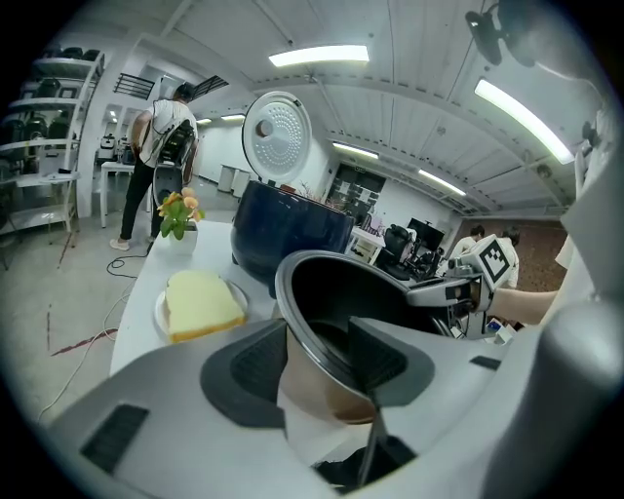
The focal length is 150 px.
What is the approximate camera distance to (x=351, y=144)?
3.278 meters

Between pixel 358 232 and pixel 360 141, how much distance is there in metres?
2.753

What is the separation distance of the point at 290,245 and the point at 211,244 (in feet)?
1.009

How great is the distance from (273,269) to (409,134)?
3.422m

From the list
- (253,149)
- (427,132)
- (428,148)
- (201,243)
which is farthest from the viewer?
(428,148)

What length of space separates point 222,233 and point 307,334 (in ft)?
1.756

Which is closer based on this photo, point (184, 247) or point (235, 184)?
point (184, 247)

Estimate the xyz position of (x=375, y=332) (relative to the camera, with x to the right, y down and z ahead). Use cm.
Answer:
(3.2, 4.6, 7.0)

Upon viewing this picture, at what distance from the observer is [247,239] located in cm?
26.3

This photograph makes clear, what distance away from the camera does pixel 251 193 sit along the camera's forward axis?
25.5 cm

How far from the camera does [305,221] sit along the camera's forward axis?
0.794 ft

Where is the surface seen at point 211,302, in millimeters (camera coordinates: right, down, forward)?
(-159, 83, 190)

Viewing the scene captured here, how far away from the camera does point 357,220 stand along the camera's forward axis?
7.825ft

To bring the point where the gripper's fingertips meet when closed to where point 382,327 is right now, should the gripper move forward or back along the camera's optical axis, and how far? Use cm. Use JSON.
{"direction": "back", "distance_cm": 3.7}

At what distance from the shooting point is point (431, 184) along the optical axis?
3313 millimetres

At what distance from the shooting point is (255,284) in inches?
12.78

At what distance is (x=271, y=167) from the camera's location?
0.389 meters

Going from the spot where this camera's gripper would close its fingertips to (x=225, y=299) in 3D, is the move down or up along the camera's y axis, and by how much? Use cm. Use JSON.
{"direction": "down", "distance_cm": 2.9}

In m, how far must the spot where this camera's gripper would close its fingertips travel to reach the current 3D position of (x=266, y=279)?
0.202

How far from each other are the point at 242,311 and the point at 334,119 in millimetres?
3931

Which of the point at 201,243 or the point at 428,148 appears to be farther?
the point at 428,148

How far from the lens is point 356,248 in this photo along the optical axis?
4154mm

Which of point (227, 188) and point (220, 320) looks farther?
point (227, 188)

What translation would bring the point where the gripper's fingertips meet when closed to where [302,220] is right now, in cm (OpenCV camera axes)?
(-3.0, -9.9, 13.1)

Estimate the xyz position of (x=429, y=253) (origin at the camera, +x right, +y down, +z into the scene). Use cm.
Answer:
(327.2, 15.8, 363.3)

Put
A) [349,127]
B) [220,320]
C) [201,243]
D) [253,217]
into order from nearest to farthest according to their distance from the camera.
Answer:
[220,320]
[253,217]
[201,243]
[349,127]

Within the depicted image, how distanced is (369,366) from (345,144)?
399.5cm
